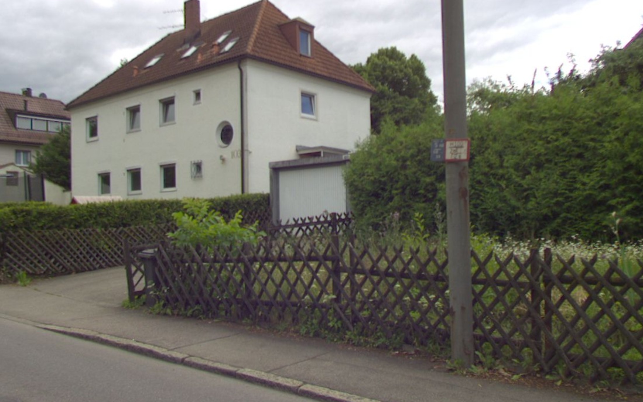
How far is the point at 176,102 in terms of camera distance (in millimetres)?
24662

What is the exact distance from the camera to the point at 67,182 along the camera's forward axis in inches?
1317

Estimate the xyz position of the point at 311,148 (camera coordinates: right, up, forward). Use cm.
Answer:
(-44, 215, 2463)

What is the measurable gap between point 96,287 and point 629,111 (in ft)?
32.1

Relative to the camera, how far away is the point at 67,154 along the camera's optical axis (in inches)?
1332

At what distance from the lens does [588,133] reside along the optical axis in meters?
9.14

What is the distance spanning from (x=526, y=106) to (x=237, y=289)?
5.64 m

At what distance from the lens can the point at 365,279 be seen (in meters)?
7.15

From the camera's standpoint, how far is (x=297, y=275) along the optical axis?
25.1 feet

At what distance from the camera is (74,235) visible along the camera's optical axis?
13499 millimetres

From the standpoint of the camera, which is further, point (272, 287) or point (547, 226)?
point (547, 226)

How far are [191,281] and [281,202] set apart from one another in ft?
35.6

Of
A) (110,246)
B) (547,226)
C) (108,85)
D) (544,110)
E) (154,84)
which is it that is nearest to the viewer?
(547,226)

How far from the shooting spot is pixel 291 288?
7430 mm

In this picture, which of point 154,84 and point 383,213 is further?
point 154,84

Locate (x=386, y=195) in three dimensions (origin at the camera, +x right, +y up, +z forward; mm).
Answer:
(1204, 95, 10974)

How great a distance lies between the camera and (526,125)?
388 inches

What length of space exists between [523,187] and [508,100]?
28.1 ft

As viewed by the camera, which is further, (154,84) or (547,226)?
(154,84)

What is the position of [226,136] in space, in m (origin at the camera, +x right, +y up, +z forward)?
(-3.97, 2.64, 24.20)

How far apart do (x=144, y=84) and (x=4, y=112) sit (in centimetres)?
2449

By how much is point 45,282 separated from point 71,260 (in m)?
1.13

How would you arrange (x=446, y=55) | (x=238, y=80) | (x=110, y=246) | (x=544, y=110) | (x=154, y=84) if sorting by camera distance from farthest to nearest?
(x=154, y=84) > (x=238, y=80) > (x=110, y=246) > (x=544, y=110) > (x=446, y=55)
